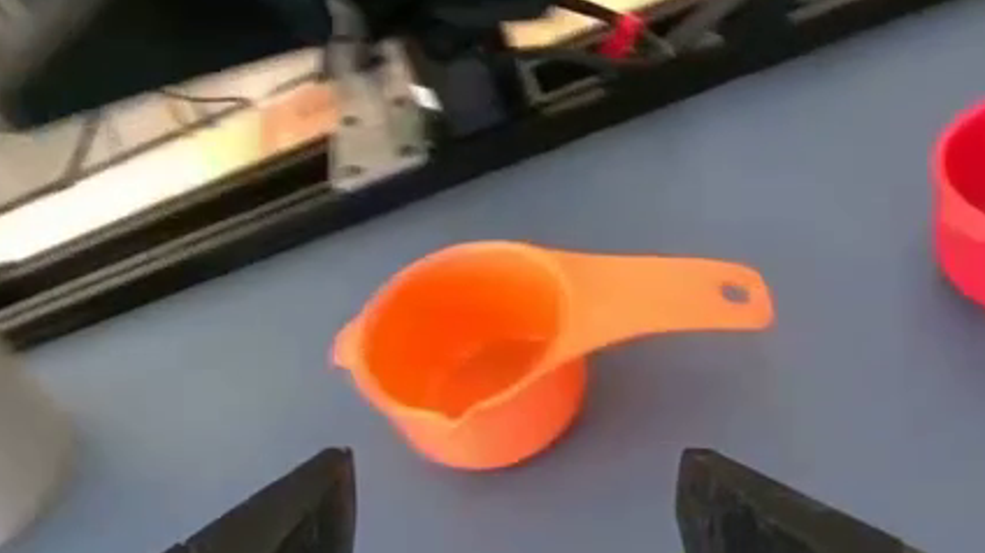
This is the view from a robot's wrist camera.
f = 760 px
> Along the approach direction, how far must the gripper still advance to reach the orange measuring cup, in centimeters? Tell me briefly.
That'd be 16.6 cm.
> Relative to my fingertips, how far to the side is the orange measuring cup, in centimeters? Tell me briefly.
Approximately 0.4 cm left.
